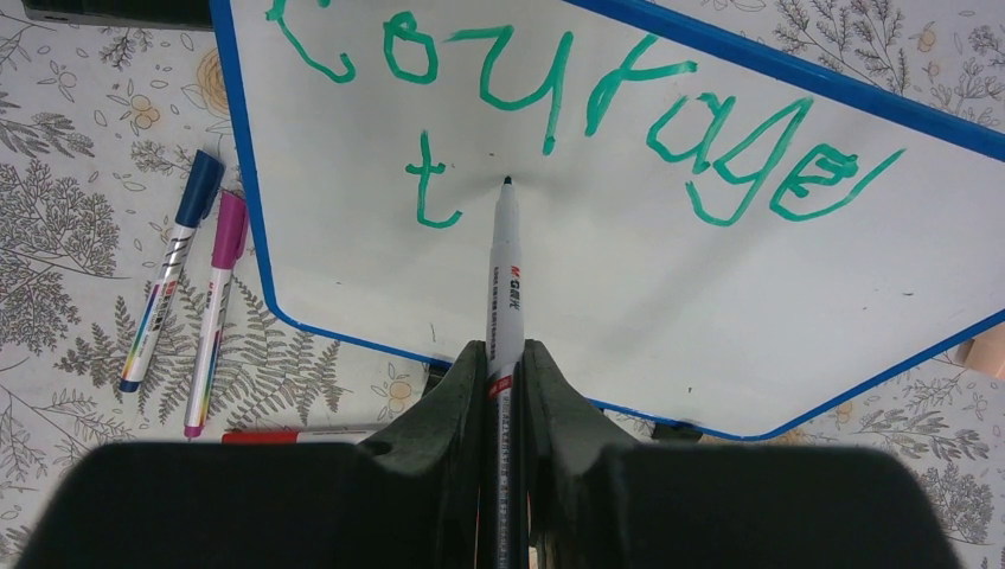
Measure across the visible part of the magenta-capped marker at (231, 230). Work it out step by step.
Physical span ≈ 4.0 cm
Endpoints: (225, 268), (237, 196)
Apparent span = √((237 - 225)² + (268 - 196)²) = 73 px
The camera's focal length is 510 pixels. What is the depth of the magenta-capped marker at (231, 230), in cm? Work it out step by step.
Distance = focal length × physical span / apparent span = 510 × 4.0 / 73 = 27.9 cm
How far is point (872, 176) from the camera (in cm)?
15.9
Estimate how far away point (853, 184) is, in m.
0.162
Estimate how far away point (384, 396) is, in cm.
31.1
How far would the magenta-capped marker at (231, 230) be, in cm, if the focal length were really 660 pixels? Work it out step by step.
Distance = focal length × physical span / apparent span = 660 × 4.0 / 73 = 36.2 cm
